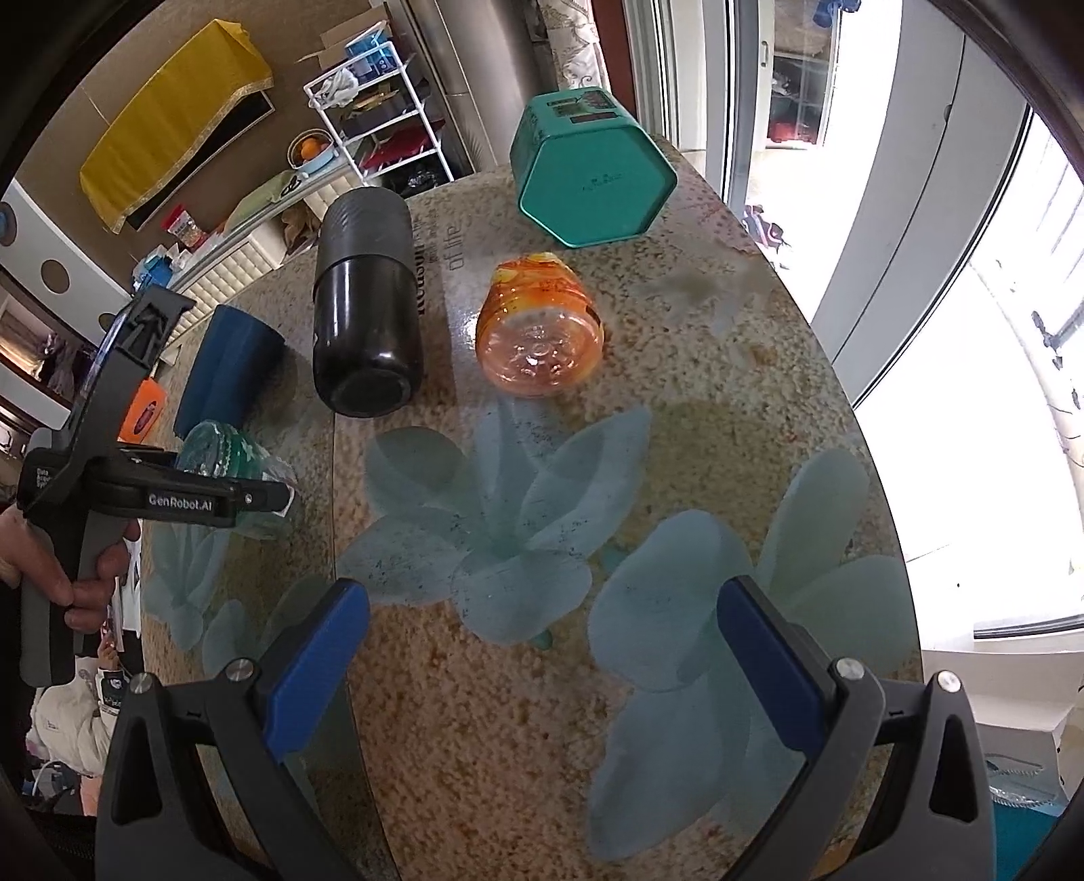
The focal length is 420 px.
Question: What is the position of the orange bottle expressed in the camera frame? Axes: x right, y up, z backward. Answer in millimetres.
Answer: (-4, 61, -190)

